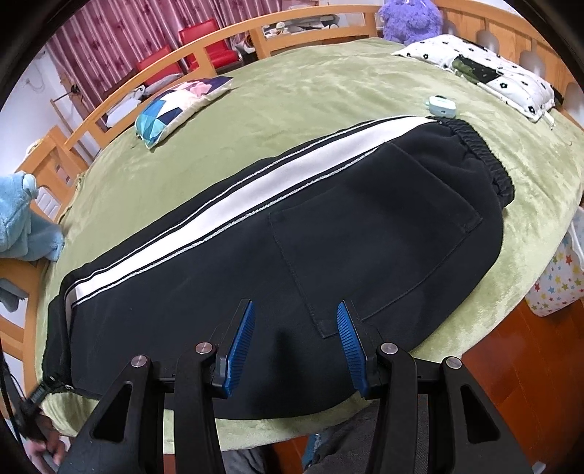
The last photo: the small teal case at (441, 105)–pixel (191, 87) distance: 71.1 cm.
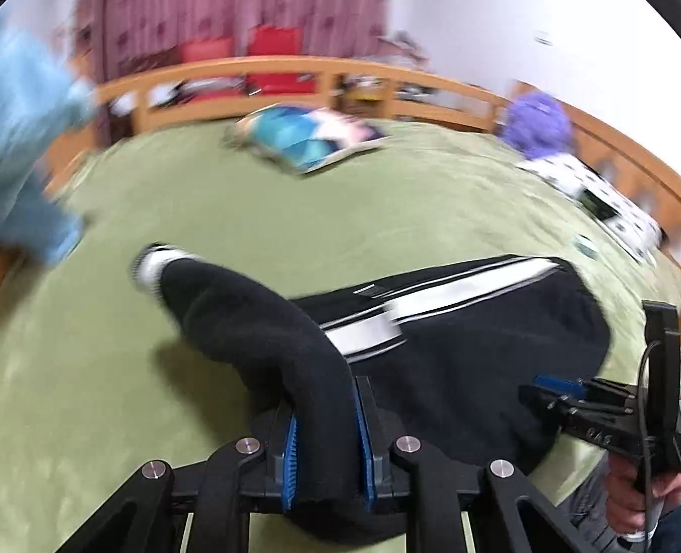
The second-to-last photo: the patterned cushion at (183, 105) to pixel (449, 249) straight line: 74.0 cm.
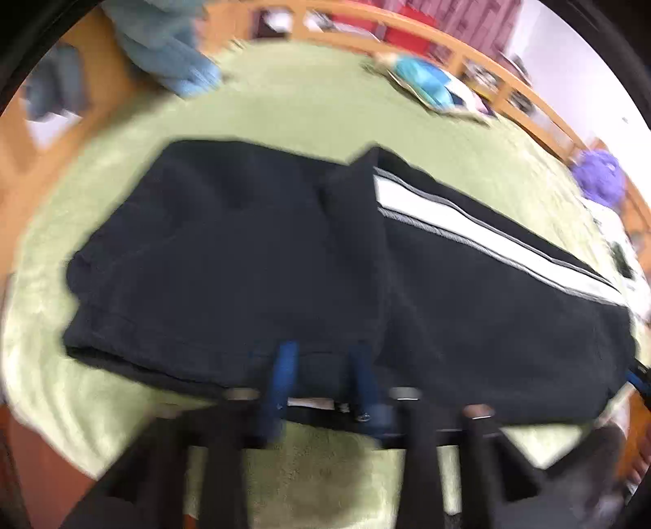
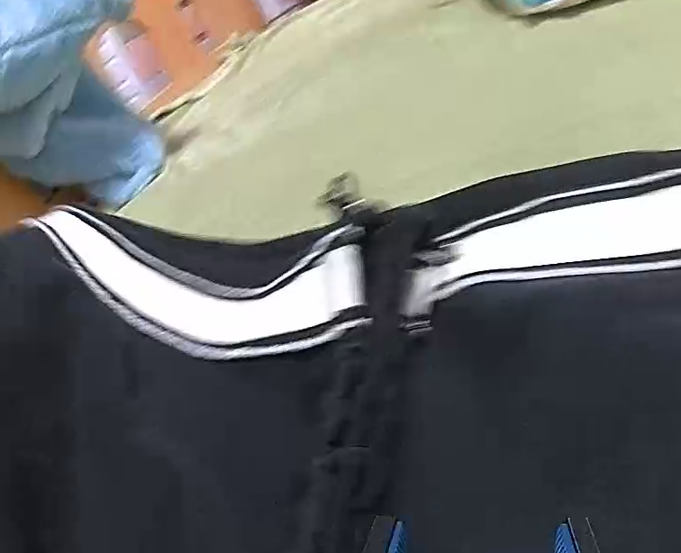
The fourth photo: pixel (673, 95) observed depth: 32.7 cm.
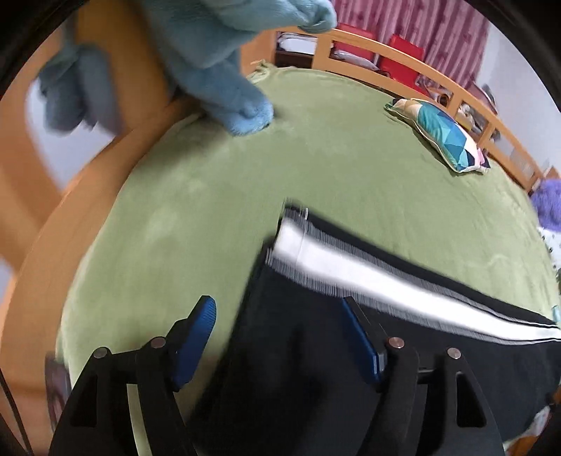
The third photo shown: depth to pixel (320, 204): 19.1 cm.
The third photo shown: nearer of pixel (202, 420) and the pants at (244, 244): Pixel (202, 420).
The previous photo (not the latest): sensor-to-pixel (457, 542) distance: 14.8 cm.
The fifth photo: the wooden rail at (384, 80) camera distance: 63.6 cm.
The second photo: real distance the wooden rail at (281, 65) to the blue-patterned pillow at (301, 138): 49.0 cm.
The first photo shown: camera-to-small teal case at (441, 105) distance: 30.3 cm.
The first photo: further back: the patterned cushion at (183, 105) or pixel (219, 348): The patterned cushion at (183, 105).
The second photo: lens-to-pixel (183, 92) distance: 142.5 cm.
